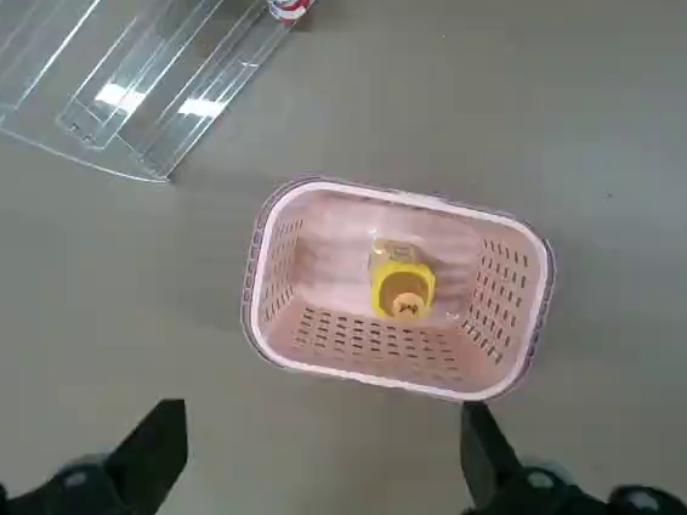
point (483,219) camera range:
46 centimetres
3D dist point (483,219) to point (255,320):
24 centimetres
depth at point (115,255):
64 centimetres
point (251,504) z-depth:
70 centimetres
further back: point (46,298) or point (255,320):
point (46,298)
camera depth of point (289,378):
67 centimetres
